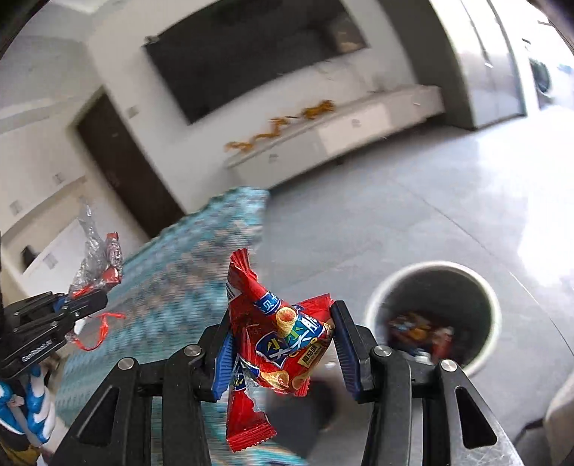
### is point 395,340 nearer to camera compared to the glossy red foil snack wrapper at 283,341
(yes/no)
no

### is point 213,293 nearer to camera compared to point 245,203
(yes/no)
yes

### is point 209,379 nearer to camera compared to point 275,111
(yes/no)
yes

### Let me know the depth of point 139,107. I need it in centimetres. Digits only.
141.4

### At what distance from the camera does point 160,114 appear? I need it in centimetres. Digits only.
148.0

